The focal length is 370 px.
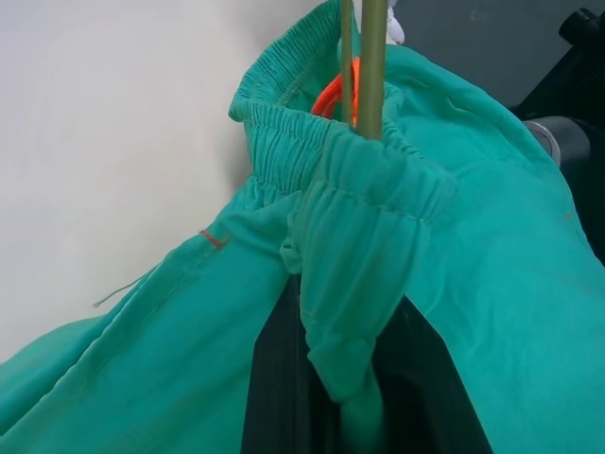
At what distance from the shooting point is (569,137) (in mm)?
330

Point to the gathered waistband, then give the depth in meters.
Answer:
(344,246), 0.058 meters

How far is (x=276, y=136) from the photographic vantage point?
0.11 metres

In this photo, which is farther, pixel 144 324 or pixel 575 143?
pixel 575 143

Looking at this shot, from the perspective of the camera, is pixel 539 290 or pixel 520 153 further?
pixel 520 153

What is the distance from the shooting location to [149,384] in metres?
0.09

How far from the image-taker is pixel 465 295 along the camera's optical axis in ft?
0.32

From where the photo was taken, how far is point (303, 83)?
138 mm

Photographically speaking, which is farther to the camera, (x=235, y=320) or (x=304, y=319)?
(x=235, y=320)

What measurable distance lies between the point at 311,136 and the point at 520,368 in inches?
3.08

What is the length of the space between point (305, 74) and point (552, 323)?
0.364 ft

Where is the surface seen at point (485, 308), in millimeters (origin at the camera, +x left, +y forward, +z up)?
(-47, 95, -21)

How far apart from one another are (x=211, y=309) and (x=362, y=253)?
0.05 m

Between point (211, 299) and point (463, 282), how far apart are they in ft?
0.22

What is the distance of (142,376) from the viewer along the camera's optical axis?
0.295 feet

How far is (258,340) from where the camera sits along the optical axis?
0.06 m

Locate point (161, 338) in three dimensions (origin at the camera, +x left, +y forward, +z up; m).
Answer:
(0.035, 0.092, -0.027)

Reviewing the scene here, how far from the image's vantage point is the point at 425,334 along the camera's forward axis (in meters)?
0.06
